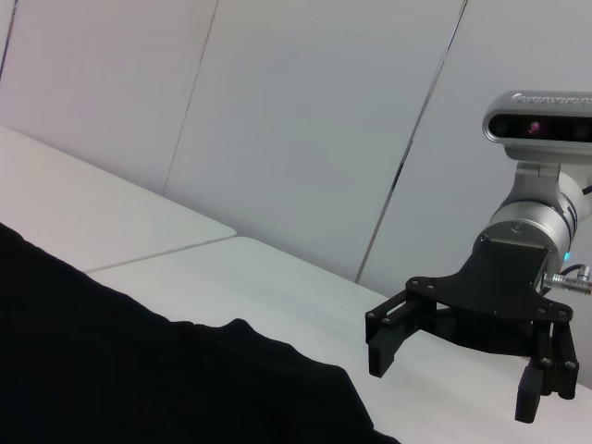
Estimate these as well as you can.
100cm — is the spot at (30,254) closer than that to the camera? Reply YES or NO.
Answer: YES.
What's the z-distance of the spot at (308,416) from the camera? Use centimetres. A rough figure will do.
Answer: 44
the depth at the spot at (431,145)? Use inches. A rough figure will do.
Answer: 32
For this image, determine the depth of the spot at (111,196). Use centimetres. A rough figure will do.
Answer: 87
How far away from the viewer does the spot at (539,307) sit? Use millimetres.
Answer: 343
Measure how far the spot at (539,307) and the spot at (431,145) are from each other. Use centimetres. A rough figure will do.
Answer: 50
